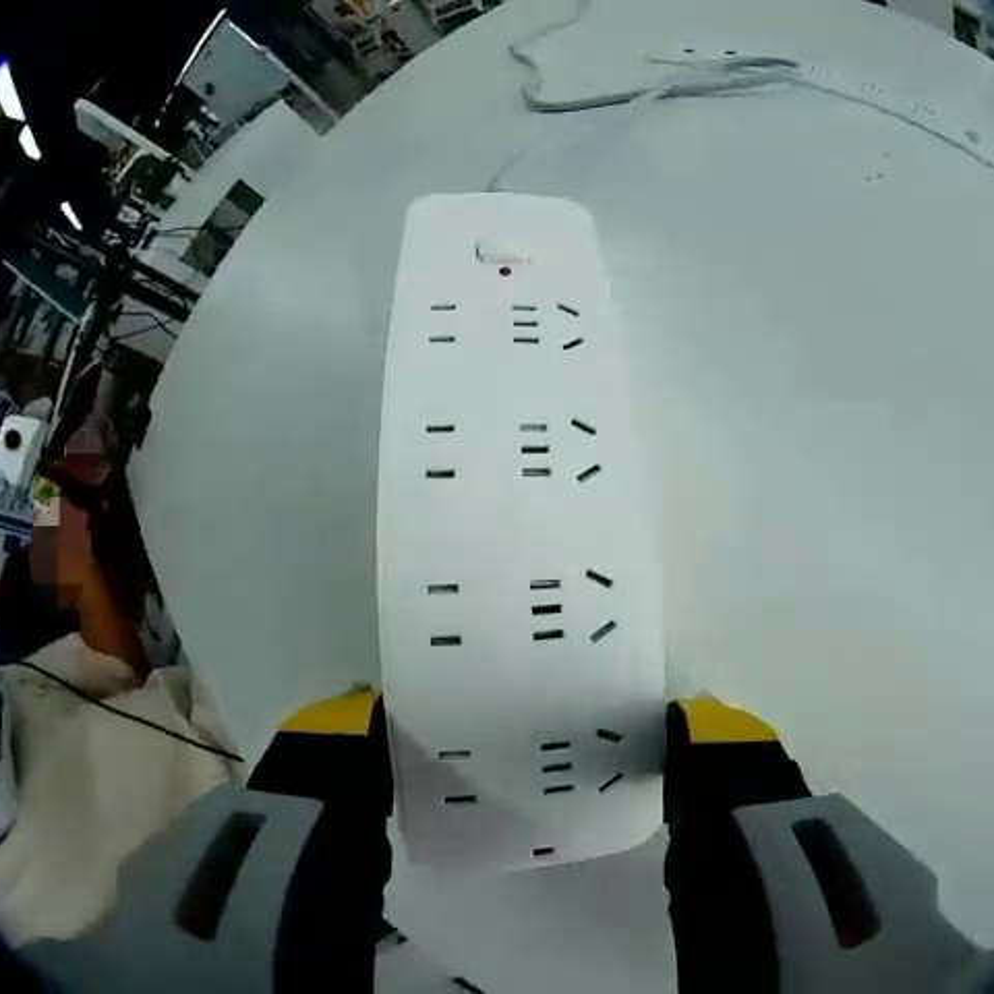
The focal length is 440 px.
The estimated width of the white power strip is 6.6 centimetres.
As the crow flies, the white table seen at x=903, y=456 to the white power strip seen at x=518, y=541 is 13.1 centimetres.
